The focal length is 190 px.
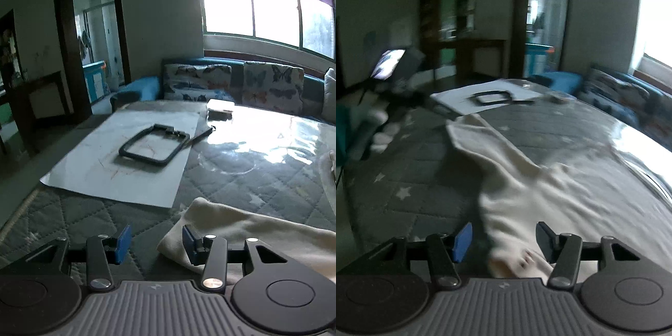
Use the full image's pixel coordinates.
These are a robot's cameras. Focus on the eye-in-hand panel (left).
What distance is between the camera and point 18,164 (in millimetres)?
1690

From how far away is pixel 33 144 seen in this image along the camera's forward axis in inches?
80.73

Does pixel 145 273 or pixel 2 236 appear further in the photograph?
pixel 2 236

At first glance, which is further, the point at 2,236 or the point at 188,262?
the point at 2,236

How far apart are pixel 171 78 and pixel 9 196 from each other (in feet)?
5.91

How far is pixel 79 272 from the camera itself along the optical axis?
0.14 meters

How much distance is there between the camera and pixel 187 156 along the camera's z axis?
11.38 inches

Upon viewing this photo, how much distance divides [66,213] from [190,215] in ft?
0.48

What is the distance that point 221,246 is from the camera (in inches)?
3.45

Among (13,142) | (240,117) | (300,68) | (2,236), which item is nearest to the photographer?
(2,236)

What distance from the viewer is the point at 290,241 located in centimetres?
15.5

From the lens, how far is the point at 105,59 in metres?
3.23

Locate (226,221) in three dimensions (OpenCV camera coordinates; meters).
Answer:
(0.060, 0.053, 0.181)

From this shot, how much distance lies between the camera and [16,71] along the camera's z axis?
1900mm

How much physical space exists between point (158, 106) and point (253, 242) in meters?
0.45

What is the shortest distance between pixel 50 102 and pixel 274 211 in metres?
2.74

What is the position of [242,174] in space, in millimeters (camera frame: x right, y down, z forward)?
(103, 7, 250)
